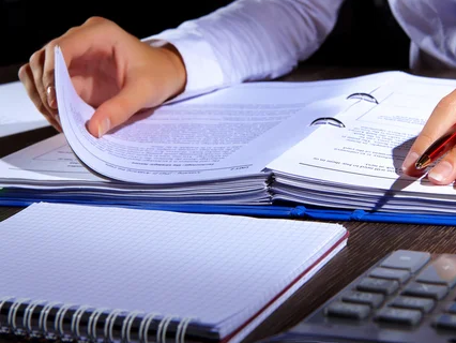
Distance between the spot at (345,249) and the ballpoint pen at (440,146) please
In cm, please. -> 11.0 cm
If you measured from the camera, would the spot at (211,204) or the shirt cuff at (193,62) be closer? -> the spot at (211,204)
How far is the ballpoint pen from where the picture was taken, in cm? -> 83.2 cm
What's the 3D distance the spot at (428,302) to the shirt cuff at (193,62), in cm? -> 52.5 cm
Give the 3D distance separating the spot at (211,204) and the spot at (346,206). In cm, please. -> 9.6 cm
